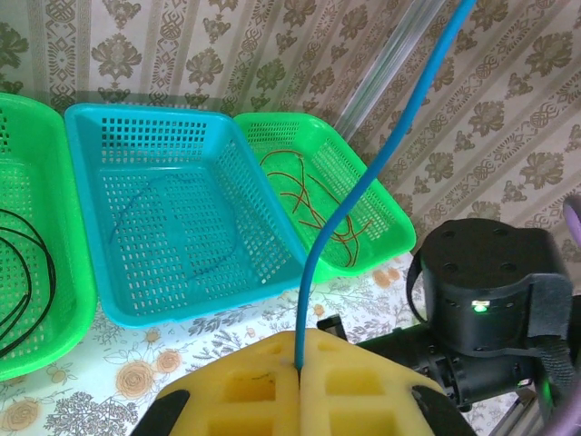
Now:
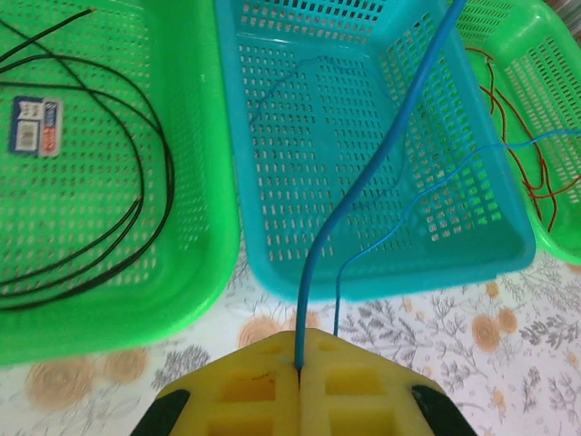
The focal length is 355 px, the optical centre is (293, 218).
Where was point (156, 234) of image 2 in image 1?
[43, 316]
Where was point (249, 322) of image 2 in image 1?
[123, 366]
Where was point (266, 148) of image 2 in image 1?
[129, 243]
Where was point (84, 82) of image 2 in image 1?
out of view
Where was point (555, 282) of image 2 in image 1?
[368, 296]
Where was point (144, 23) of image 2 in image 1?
[25, 173]
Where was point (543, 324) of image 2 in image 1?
[362, 327]
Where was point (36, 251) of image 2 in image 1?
out of view
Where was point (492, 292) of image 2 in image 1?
[319, 312]
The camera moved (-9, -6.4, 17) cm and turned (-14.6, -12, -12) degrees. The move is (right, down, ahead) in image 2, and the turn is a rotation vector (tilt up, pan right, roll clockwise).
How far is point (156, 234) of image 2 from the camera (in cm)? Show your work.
Match in image 1: (43, 316)
Lens distortion: small
Corrected for the turn = (43, 316) rotated by (14.6, 12, 12) degrees = (141, 178)
Parallax in y = 178 - 234 = -56 px
Pixels from centre = 178 - 218 = -40 px
Depth = (focal length * move down - pixels from centre * move ahead) / parallax = (355 * (-6.4) - (-40) * 17) / (-56) = (-2272 - (-680)) / (-56) = -1592 / (-56) = 28.4 cm
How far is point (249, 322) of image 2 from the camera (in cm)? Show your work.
Match in image 1: (123, 366)
Lens distortion: small
Corrected for the turn = (123, 366) rotated by (14.6, 12, 12) degrees = (199, 236)
Parallax in y = 236 - 322 = -86 px
Pixels from centre = 236 - 218 = 18 px
Depth = (focal length * move down - pixels from centre * move ahead) / parallax = (355 * (-6.4) - 18 * 17) / (-86) = (-2272 - 306) / (-86) = -2578 / (-86) = 30.0 cm
